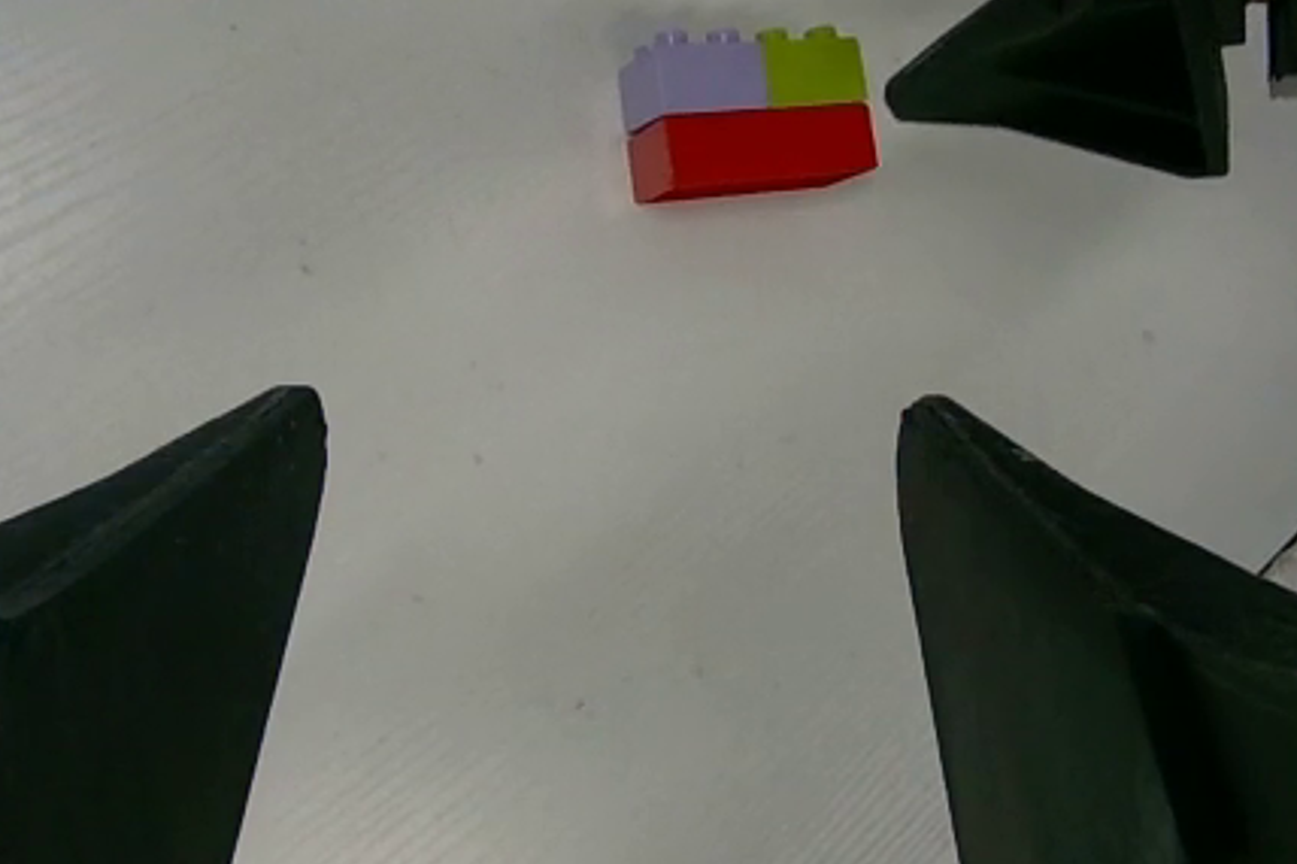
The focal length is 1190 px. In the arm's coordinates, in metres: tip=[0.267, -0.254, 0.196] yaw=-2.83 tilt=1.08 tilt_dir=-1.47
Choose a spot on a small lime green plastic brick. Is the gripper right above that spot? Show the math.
Small lime green plastic brick: pixel (816, 68)
Where the gripper would land: (380, 443)
Gap right in the picture: about 0.111 m
Gap up in the picture: about 0.105 m
Picture right, in the arm's axes = (cos(yaw), sin(yaw)) = (cos(-2.83), sin(-2.83)) = (-0.952, -0.307)
Picture up, in the arm's axes = (-sin(yaw), cos(yaw)) = (0.307, -0.952)
Move = gap right * picture right + gap up * picture up = 0.111 * (-0.952, -0.307) + 0.105 * (0.307, -0.952) = (-0.073, -0.134) m
Target = tip + move = (0.267, -0.254) + (-0.073, -0.134) = (0.194, -0.388) m
Length of the move = sqrt((-0.073)^2 + (-0.134)^2) = 0.153 m
Lined up (within 0.02 m)? 0.153 >= 0.02, so no
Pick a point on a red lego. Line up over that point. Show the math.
Red lego: pixel (707, 156)
Where the gripper would land: (380, 443)
Gap right in the picture: about 0.078 m
Gap up in the picture: about 0.077 m
Picture right, in the arm's axes = (cos(yaw), sin(yaw)) = (cos(-2.83), sin(-2.83)) = (-0.952, -0.307)
Picture up, in the arm's axes = (-sin(yaw), cos(yaw)) = (0.307, -0.952)
Move = gap right * picture right + gap up * picture up = 0.078 * (-0.952, -0.307) + 0.077 * (0.307, -0.952) = (-0.051, -0.097) m
Target = tip + move = (0.267, -0.254) + (-0.051, -0.097) = (0.216, -0.351) m
Length of the move = sqrt((-0.051)^2 + (-0.097)^2) = 0.110 m
Lined up already (within 0.02 m)? 0.110 >= 0.02, so no
